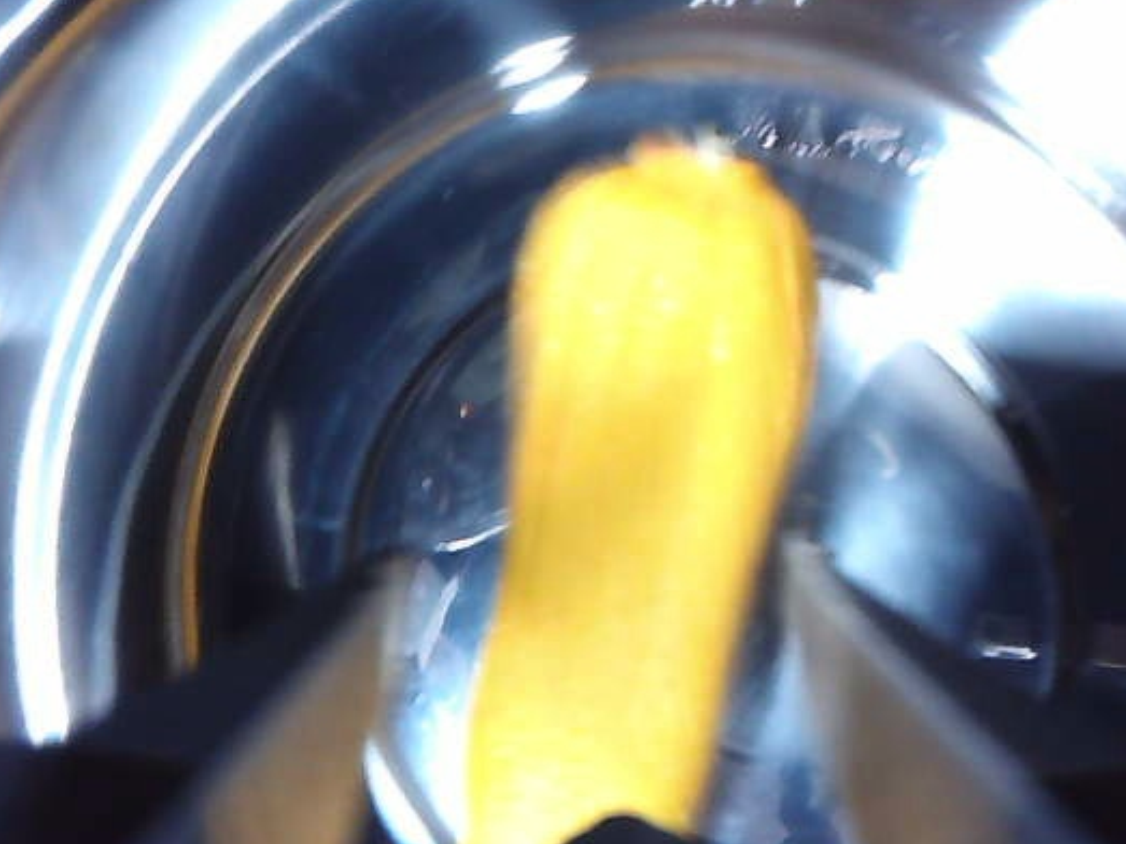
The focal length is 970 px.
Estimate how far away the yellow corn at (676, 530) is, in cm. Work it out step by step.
Real size ≈ 3.4 cm
Edges: (509, 513), (769, 540)
Size in the image = √((769 - 509)² + (540 - 513)²) = 261 px
Distance from the camera = focal length · real size / size in the image = 970 · 3.4 / 261 = 12.6 cm
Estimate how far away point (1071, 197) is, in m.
0.142
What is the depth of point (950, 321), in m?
0.158
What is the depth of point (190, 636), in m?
0.172
